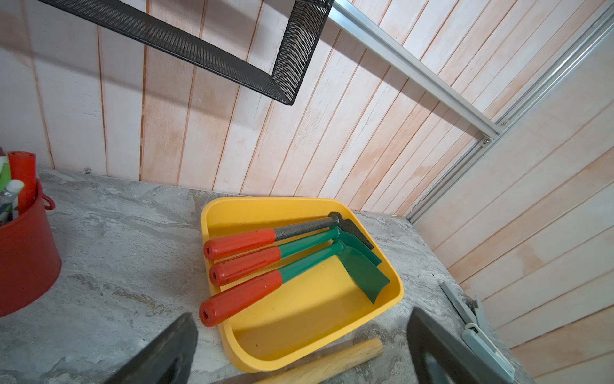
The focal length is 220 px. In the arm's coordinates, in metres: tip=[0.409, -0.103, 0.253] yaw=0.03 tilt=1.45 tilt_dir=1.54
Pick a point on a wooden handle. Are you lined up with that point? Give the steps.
Wooden handle: pixel (327, 367)
Where the gripper would land, going straight down: below the picture
Gap right in the picture ≈ 0.142 m
Gap up in the picture ≈ 0.073 m
Picture right, in the arm's axes = (cos(yaw), sin(yaw)) = (cos(0.03), sin(0.03)) = (1.000, 0.030)
Picture up, in the arm's axes = (-sin(yaw), cos(yaw)) = (-0.030, 1.000)
Move = gap right × picture right + gap up × picture up = 0.142 × (1.000, 0.030) + 0.073 × (-0.030, 1.000) = (0.140, 0.077) m
Target = tip + move = (0.409, -0.103) + (0.140, 0.077) = (0.549, -0.026) m
Length of the move = √(0.140² + 0.077²) = 0.160 m
Lined up (within 0.02 m)? 0.160 ≥ 0.02, so no
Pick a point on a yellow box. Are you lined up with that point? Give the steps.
Yellow box: pixel (318, 307)
Where the gripper would land, going straight down: below the picture
Gap right in the picture ≈ 0.139 m
Gap up in the picture ≈ 0.158 m
Picture right, in the arm's axes = (cos(yaw), sin(yaw)) = (cos(0.03), sin(0.03)) = (1.000, 0.030)
Picture up, in the arm's axes = (-sin(yaw), cos(yaw)) = (-0.030, 1.000)
Move = gap right × picture right + gap up × picture up = 0.139 × (1.000, 0.030) + 0.158 × (-0.030, 1.000) = (0.134, 0.162) m
Target = tip + move = (0.409, -0.103) + (0.134, 0.162) = (0.543, 0.059) m
Length of the move = √(0.134² + 0.162²) = 0.210 m
Lined up (within 0.02 m)? 0.210 ≥ 0.02, so no
